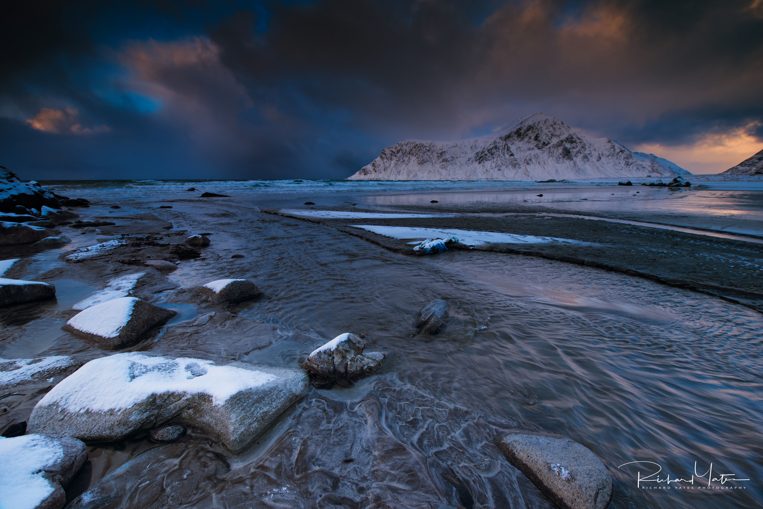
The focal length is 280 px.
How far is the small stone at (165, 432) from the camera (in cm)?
189.6
